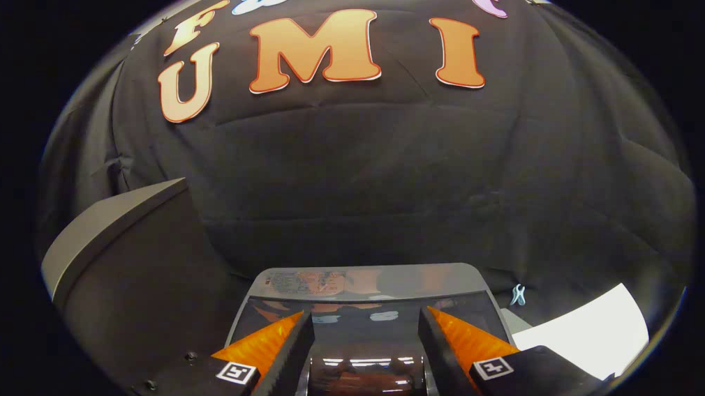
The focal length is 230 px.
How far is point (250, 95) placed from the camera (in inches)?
21.85

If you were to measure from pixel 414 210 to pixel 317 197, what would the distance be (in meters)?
0.30

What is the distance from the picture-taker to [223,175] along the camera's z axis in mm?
668

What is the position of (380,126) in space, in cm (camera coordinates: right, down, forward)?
(7.1, -22.4, 58.9)

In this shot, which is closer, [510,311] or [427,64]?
[427,64]

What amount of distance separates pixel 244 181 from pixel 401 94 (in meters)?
0.55

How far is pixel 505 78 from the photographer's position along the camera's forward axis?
0.51 meters

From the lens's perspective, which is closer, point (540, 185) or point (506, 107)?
point (506, 107)

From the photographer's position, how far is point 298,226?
725mm

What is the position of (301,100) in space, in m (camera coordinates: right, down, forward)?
(-0.139, -0.310, 0.562)

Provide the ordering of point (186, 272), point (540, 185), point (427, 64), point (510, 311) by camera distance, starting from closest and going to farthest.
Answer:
point (186, 272), point (427, 64), point (540, 185), point (510, 311)

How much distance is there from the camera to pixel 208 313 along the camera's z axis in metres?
0.23

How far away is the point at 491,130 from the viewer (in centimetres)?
58.0

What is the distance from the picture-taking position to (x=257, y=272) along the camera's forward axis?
85.2 cm

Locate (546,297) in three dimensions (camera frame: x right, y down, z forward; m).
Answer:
(1.085, 0.591, 0.802)

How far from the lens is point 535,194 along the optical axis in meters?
0.65

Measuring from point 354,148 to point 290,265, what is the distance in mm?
542

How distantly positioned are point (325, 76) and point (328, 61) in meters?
0.06

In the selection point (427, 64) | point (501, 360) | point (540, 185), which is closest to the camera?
point (501, 360)

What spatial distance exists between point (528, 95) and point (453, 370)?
863 mm

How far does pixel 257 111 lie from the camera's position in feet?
1.89

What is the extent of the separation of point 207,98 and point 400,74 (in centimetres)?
58.4

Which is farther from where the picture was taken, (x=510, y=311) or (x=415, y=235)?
(x=510, y=311)
